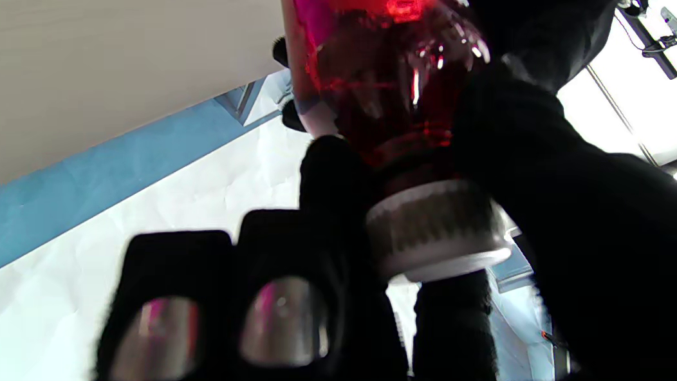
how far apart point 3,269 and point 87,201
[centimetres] 11.9 cm
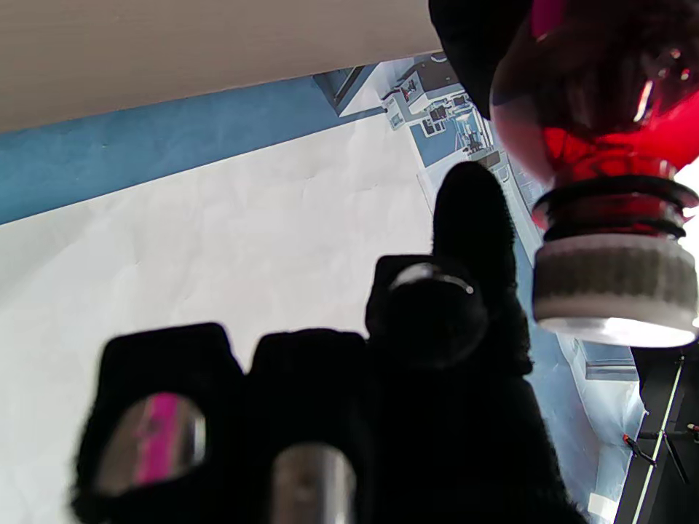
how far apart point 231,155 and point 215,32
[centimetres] 20.8 cm
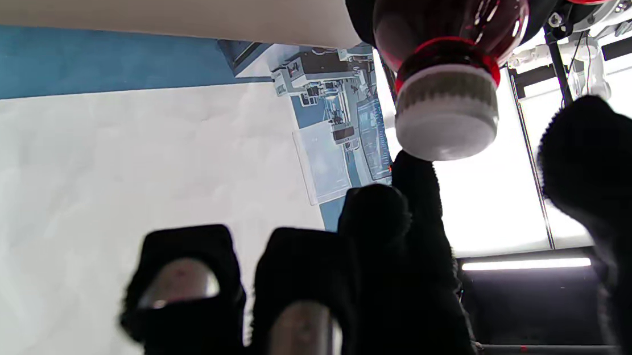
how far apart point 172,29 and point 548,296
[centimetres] 335.1 cm
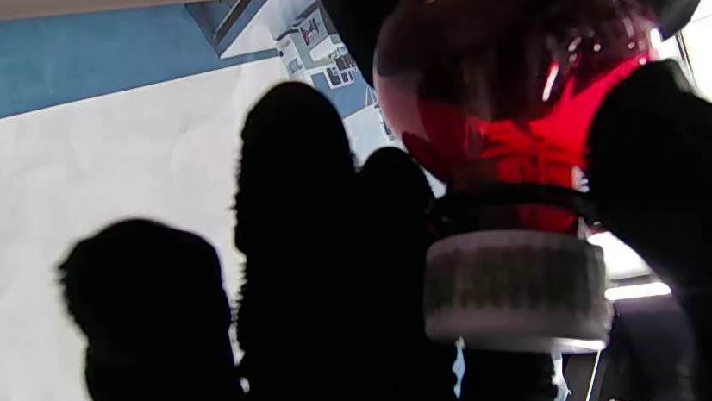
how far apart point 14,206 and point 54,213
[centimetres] 3.5 cm
